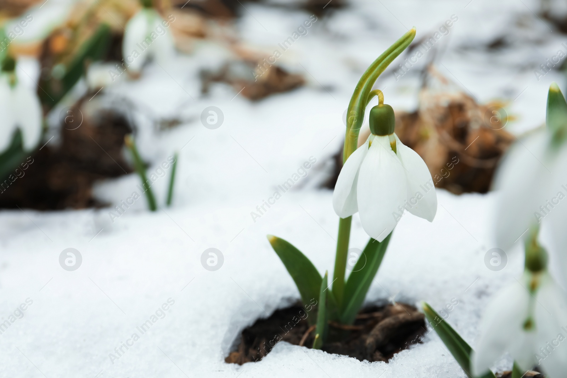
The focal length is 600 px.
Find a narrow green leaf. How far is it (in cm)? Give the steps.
Location: (362, 277)
Endpoints: (343, 323), (391, 232)
Apparent span = √((391 - 343)² + (323 - 232)²) = 103 px
Physical span ≈ 2.6 cm
Depth = focal length × physical span / apparent span = 600 × 2.6 / 103 = 15.1 cm
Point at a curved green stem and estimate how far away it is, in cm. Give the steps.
Location: (353, 144)
Endpoints: (340, 307), (410, 30)
Apparent span = √((410 - 340)² + (307 - 30)²) = 286 px
Physical span ≈ 6.3 cm
Depth = focal length × physical span / apparent span = 600 × 6.3 / 286 = 13.2 cm
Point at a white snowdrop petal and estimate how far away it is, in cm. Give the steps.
Location: (519, 189)
Endpoints: (504, 249), (534, 135)
Apparent span = √((534 - 504)² + (249 - 135)²) = 118 px
Physical span ≈ 1.8 cm
Depth = focal length × physical span / apparent span = 600 × 1.8 / 118 = 9.2 cm
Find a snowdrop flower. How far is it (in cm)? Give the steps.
Location: (384, 179)
Endpoints: (382, 103), (384, 238)
Apparent span = √((384 - 382)² + (238 - 103)²) = 135 px
Physical span ≈ 2.8 cm
Depth = focal length × physical span / apparent span = 600 × 2.8 / 135 = 12.4 cm
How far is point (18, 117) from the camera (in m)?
0.20
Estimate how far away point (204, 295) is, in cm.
17.8
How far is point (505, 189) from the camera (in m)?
0.09
